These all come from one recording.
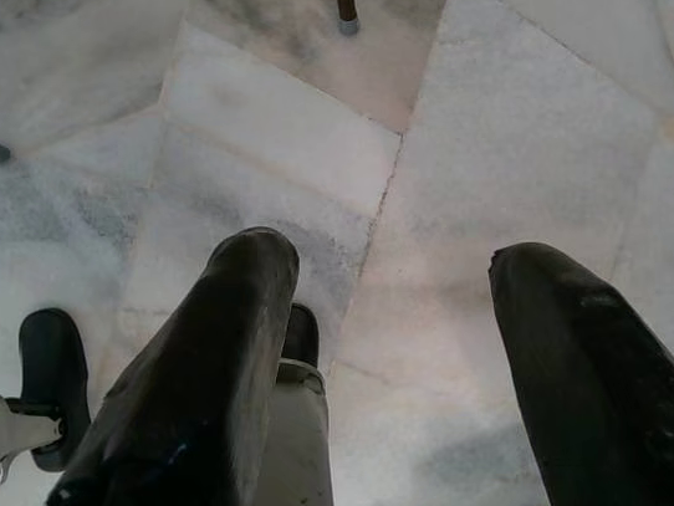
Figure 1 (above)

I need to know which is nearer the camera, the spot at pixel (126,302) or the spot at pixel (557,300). spot at pixel (557,300)
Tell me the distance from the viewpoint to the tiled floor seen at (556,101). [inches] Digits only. 25.9
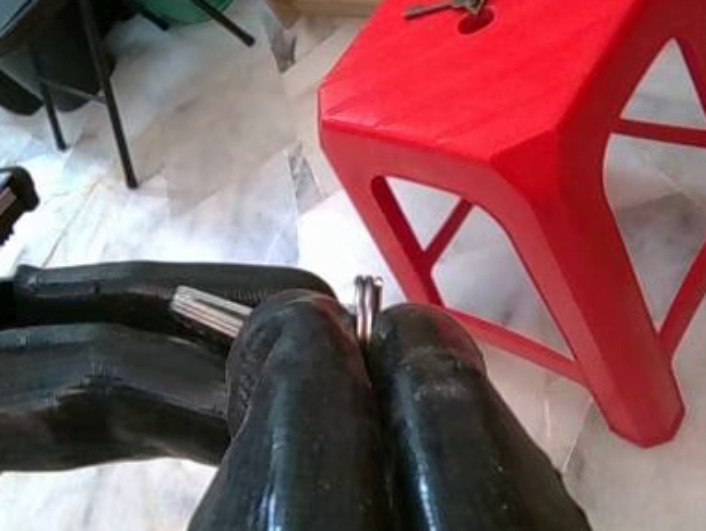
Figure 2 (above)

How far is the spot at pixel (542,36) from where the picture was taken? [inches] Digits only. 24.1
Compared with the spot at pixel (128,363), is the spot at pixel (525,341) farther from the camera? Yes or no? Yes.
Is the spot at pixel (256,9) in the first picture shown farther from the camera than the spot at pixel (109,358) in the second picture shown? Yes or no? Yes.
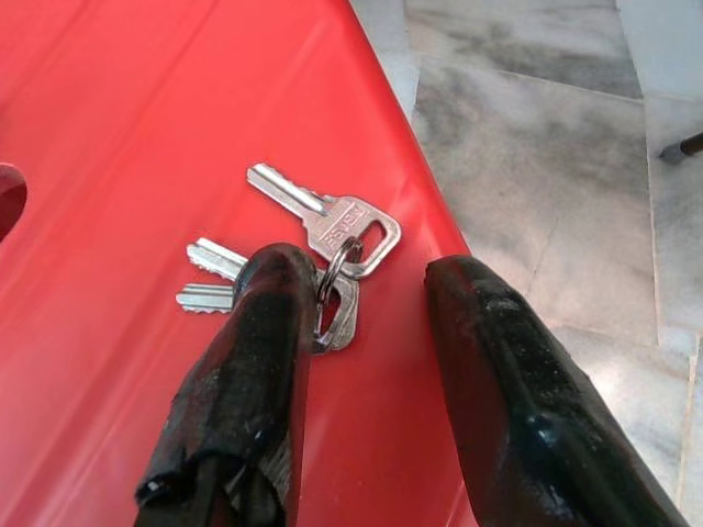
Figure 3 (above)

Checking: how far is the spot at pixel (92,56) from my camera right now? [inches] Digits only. 5.9
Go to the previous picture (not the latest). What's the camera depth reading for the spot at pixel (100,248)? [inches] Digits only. 62.1
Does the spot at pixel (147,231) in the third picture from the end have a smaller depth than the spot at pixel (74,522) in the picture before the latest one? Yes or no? Yes.
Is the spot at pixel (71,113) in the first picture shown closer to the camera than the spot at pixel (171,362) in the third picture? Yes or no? No.
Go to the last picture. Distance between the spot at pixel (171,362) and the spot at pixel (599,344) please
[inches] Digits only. 21.7
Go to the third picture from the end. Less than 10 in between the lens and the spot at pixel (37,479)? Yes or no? No.
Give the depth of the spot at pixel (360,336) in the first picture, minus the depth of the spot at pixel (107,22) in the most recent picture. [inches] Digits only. 20.1
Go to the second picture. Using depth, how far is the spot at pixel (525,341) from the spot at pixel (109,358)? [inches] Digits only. 31.2
